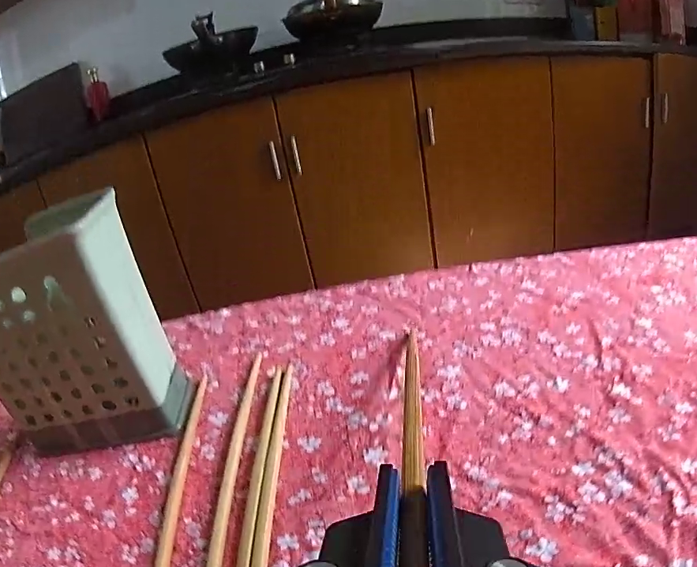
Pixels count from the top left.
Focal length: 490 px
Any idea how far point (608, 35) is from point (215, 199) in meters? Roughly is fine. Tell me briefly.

Roughly 1.5 m.

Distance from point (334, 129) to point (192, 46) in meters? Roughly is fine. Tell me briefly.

Looks like 0.5 m.

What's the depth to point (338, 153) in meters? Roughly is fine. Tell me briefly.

Around 1.3 m.

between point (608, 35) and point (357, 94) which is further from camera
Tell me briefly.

It would be point (608, 35).

